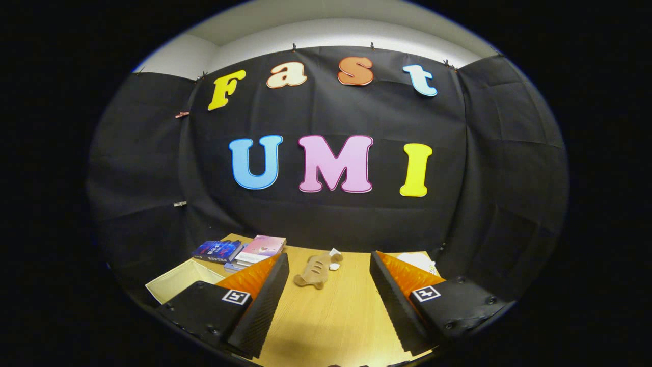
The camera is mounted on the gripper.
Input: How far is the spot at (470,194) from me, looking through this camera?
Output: Approximately 0.680 m
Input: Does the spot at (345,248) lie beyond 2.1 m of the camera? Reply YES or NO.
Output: NO
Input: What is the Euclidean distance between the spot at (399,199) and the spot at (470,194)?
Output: Approximately 0.442 m
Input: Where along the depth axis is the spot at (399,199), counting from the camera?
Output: Approximately 0.780 m
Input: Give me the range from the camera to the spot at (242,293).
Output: Approximately 0.066 m
